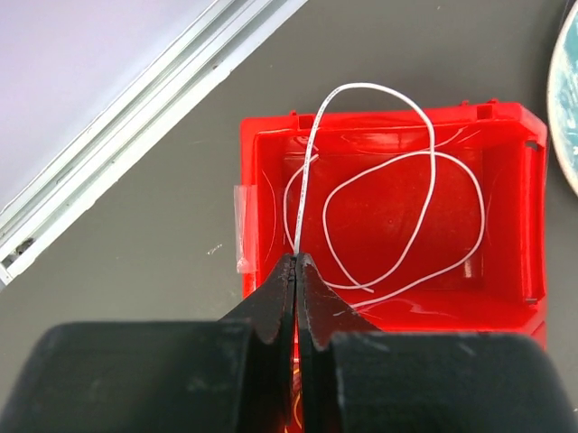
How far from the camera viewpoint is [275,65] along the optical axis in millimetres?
261

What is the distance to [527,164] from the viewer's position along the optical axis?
0.673 feet

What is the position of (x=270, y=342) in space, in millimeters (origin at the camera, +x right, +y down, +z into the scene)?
(-3, 15, 43)

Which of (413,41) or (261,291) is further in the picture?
(413,41)

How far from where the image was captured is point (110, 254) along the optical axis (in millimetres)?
278

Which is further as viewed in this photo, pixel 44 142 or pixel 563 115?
pixel 44 142

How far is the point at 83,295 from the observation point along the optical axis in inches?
11.09

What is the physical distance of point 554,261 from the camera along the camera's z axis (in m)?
0.246

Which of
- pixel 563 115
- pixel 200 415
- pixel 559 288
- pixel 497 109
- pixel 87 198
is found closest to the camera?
pixel 200 415

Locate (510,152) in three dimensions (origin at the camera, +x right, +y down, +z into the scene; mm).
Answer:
(133, -39, 213)

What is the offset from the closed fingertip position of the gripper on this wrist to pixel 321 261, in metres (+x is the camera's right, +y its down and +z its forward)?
(0.020, 0.013, 0.110)

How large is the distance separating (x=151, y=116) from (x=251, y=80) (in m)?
0.087

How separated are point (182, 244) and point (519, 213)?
0.755 ft

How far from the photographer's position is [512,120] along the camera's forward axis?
0.176 metres

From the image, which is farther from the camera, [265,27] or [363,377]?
[265,27]

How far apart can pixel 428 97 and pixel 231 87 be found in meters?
0.145

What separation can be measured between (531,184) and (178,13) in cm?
28.4

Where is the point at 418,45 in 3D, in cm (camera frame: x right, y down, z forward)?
(9.0, -12.3, 25.1)

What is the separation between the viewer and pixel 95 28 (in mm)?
242

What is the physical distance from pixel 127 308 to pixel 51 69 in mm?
183

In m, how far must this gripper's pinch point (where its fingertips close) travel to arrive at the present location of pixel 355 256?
0.117

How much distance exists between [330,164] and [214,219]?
96 mm

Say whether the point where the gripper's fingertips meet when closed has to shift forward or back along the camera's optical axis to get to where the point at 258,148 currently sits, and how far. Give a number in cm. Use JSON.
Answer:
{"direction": "forward", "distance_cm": 3.9}

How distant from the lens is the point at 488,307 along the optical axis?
212 millimetres

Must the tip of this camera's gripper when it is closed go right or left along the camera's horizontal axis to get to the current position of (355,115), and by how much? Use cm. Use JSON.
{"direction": "right", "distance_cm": 3.1}

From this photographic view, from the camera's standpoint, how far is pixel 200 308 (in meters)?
0.273

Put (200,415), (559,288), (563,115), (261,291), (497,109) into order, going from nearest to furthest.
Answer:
(200,415) < (261,291) < (497,109) < (563,115) < (559,288)
